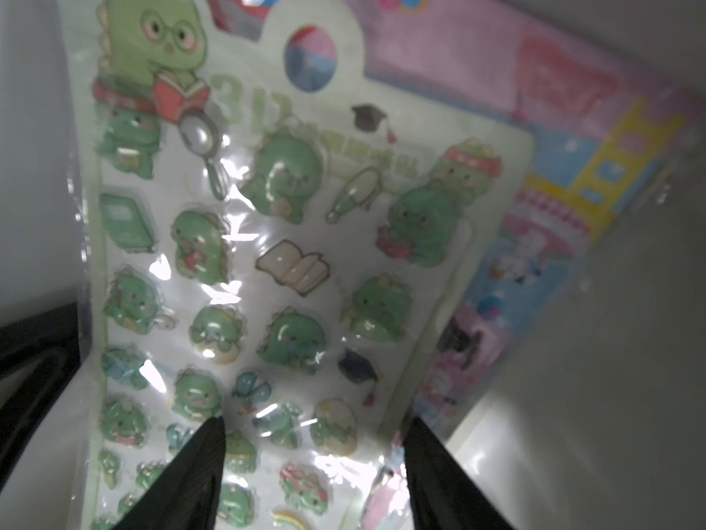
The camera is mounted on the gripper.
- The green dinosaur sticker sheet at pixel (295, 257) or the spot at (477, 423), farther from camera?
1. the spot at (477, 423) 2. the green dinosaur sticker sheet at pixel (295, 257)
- 1
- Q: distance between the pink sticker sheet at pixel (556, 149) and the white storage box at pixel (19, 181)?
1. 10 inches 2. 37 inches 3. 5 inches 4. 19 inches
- 3
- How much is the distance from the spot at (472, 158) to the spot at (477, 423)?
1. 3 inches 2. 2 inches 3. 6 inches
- 1
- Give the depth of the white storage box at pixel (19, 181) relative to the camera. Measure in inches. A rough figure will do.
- 3 inches.
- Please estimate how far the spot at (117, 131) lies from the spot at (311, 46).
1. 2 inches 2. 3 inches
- 1
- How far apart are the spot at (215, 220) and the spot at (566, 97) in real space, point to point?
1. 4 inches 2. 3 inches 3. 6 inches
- 2
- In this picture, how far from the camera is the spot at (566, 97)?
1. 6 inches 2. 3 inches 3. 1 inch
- 2
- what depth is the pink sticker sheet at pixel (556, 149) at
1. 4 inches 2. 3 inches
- 2
